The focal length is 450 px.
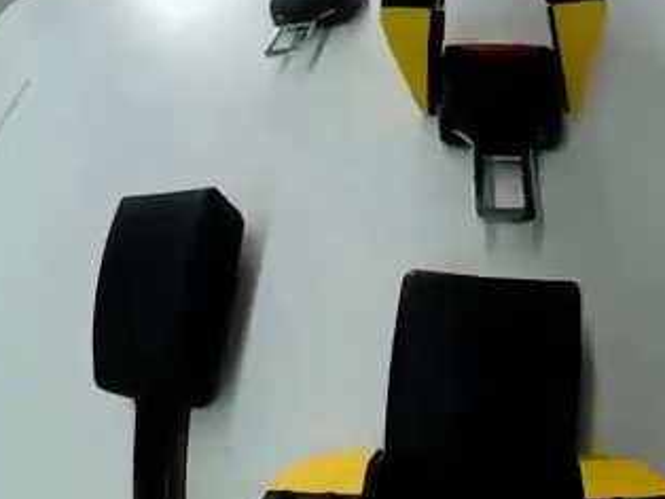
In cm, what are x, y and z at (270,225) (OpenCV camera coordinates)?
(-2.5, -0.9, 17.5)

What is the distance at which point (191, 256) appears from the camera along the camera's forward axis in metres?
0.144

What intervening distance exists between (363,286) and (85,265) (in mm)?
139

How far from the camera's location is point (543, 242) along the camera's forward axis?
0.142 meters

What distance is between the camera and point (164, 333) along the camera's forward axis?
0.445 feet

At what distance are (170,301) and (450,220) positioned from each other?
0.100 meters

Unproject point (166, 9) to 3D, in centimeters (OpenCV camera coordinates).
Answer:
(-15.0, -18.8, 31.5)

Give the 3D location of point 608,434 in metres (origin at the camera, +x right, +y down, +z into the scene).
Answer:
(0.079, 0.058, 0.107)

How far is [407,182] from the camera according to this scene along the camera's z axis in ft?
0.553

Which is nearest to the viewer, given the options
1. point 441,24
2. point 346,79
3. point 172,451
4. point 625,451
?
point 625,451

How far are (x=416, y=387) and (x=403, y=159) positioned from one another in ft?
0.325

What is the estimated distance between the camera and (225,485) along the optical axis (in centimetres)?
13.3

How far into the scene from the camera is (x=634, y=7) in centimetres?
19.7

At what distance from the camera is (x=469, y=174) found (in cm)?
16.3

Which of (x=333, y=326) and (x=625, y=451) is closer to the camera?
(x=625, y=451)

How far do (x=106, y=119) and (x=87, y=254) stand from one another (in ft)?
0.327

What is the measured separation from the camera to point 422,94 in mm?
178

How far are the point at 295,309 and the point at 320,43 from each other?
0.151 m

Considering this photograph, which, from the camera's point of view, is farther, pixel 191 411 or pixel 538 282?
pixel 191 411

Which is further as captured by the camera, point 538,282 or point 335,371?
point 335,371

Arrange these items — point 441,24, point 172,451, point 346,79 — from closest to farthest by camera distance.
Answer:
point 172,451, point 441,24, point 346,79

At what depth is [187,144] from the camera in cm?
21.4

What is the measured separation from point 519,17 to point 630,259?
15.4 centimetres
